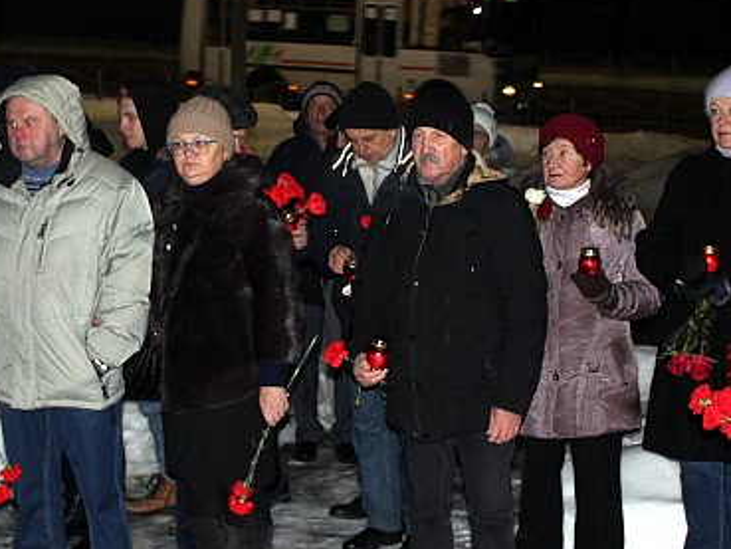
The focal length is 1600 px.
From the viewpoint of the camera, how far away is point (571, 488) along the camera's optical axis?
25.1 feet

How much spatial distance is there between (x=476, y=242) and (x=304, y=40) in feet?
79.7

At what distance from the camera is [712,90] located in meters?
6.58

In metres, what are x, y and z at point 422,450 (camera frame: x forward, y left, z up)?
(6.26, -0.22, -0.69)

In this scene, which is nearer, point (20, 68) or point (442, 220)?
point (442, 220)

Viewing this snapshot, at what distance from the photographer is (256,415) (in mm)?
6203

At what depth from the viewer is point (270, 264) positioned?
20.0ft

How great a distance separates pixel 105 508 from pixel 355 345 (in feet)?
3.88

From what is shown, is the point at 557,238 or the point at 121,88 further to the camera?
the point at 121,88

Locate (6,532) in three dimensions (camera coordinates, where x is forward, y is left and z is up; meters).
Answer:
(7.72, 1.73, -1.24)

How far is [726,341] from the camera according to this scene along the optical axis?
6577mm

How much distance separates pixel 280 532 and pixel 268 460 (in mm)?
1713

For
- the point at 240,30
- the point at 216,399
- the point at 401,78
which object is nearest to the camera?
the point at 216,399

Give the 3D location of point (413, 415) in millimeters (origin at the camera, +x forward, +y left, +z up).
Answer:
(6171, -183, -541)

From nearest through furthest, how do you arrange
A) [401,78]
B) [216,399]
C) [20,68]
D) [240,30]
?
1. [216,399]
2. [20,68]
3. [240,30]
4. [401,78]

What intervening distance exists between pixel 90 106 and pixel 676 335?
76.8 ft

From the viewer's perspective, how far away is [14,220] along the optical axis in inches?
244

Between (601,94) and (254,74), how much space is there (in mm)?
9072

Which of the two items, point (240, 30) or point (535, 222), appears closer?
point (535, 222)

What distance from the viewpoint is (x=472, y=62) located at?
28628 millimetres

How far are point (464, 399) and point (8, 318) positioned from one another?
1788 mm

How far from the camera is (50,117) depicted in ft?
20.3

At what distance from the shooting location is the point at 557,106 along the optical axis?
3367cm
